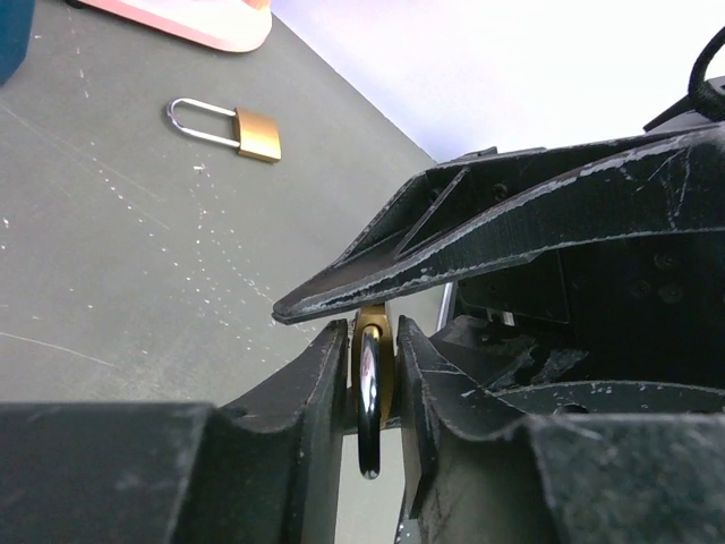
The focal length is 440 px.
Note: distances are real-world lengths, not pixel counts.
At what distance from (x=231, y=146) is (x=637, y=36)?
1.768 feet

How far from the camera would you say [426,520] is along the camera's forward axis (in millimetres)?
74

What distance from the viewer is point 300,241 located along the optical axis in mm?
455

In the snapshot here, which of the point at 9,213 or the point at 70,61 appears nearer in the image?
the point at 9,213

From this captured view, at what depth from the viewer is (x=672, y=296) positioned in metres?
0.12

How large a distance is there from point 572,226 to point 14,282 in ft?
1.08

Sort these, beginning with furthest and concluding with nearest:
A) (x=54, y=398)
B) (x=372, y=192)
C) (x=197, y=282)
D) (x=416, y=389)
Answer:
(x=372, y=192), (x=197, y=282), (x=54, y=398), (x=416, y=389)

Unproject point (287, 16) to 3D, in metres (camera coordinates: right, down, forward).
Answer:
(-0.117, -0.368, 0.631)

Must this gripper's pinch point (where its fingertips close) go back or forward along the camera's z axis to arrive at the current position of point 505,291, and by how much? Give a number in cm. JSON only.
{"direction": "forward", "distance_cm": 1.9}

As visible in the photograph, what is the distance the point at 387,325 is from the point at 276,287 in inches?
11.83

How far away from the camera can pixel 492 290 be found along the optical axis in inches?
6.80

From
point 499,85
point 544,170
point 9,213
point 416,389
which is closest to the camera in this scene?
point 416,389

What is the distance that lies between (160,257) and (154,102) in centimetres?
16.8

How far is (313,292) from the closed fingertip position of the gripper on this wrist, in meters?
0.03

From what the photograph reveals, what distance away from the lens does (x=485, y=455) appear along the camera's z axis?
0.04 m

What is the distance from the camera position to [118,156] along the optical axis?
1.210 ft

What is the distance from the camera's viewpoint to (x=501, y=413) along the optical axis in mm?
73

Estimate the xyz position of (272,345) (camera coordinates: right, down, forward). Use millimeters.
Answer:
(-82, 62, 380)

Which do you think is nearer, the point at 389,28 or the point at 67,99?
the point at 67,99

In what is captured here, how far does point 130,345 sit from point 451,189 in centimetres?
26.3

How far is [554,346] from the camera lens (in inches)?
5.88

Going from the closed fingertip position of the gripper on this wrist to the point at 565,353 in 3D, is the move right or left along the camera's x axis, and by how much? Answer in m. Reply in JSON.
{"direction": "right", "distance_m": 0.064}

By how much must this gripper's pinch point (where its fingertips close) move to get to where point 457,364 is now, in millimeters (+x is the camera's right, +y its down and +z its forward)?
(29, 12, 2)

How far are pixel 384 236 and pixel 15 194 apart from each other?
0.29m

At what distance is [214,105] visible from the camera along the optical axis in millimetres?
465

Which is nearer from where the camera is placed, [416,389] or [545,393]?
[416,389]

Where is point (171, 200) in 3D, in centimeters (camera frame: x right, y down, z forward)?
(-17.1, -6.3, 38.2)
